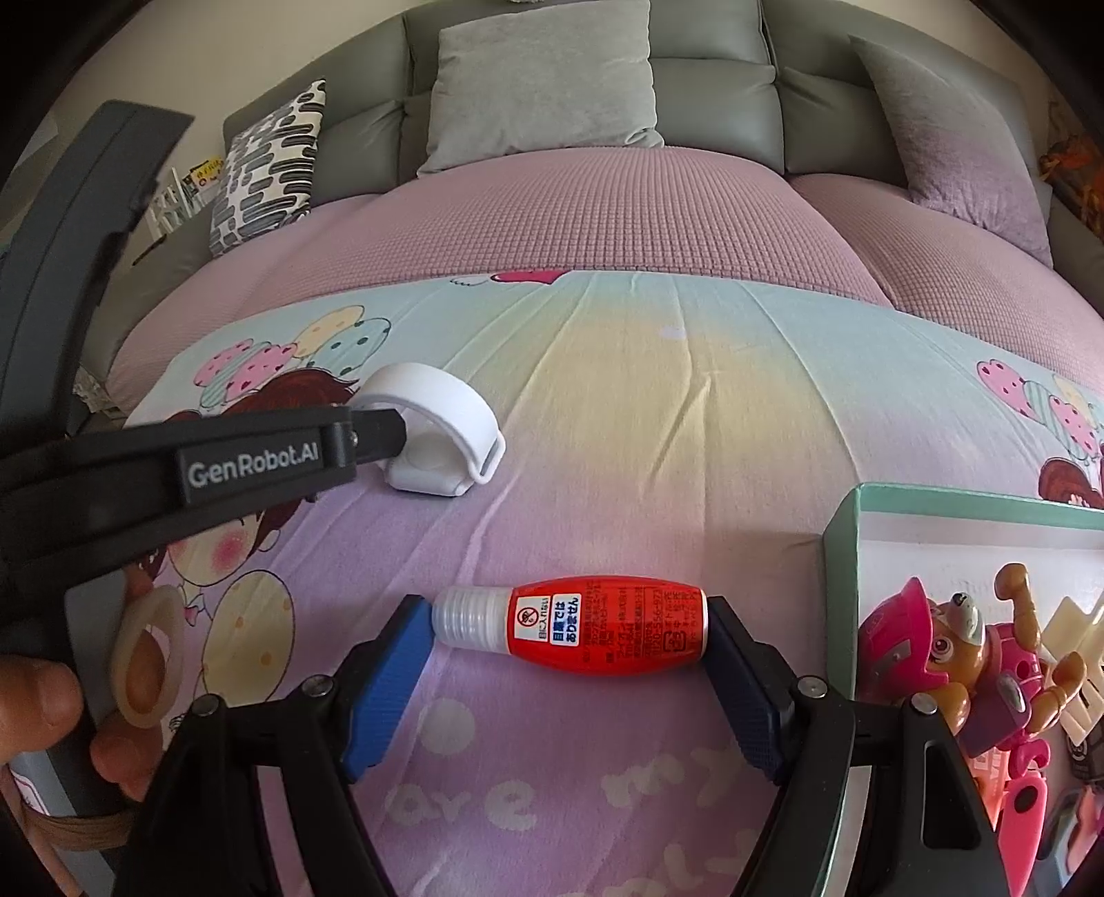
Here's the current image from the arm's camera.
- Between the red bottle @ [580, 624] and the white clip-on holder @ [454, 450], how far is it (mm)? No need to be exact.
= 82
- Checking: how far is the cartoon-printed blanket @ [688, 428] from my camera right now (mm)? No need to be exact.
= 159
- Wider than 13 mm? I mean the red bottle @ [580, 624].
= Yes
